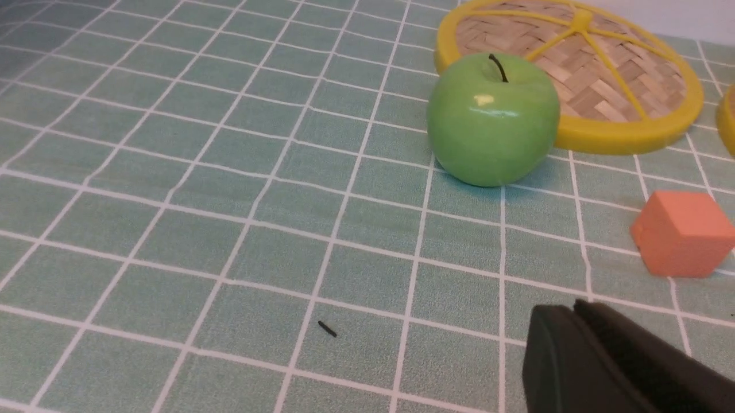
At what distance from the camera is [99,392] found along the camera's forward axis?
0.215 m

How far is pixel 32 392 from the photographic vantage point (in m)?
0.211

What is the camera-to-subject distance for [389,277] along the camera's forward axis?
0.904ft

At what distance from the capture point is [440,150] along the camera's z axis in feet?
1.046

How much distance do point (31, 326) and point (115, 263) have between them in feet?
0.147

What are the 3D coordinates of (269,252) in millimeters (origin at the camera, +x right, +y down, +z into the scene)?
(-54, 21, 276)

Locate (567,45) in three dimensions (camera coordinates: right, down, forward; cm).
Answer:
(15.8, -13.6, 42.2)

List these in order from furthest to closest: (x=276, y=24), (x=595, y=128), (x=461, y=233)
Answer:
(x=276, y=24) → (x=595, y=128) → (x=461, y=233)

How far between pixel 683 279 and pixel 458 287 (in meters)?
0.137

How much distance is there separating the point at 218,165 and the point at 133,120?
6.9 centimetres

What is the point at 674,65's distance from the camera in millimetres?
443

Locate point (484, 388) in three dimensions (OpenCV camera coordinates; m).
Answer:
(0.052, 0.081, 0.239)

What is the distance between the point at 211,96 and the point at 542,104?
222 millimetres

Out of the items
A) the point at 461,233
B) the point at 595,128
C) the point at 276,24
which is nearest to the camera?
the point at 461,233

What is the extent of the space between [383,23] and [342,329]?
1.069 feet

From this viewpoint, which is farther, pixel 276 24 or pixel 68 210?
pixel 276 24

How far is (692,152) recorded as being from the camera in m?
0.397

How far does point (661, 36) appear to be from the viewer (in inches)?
20.71

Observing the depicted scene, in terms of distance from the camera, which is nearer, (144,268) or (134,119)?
(144,268)

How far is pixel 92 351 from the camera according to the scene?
226 millimetres

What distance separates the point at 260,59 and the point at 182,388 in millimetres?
269

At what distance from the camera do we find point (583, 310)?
11.1cm

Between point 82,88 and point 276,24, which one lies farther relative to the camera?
point 276,24
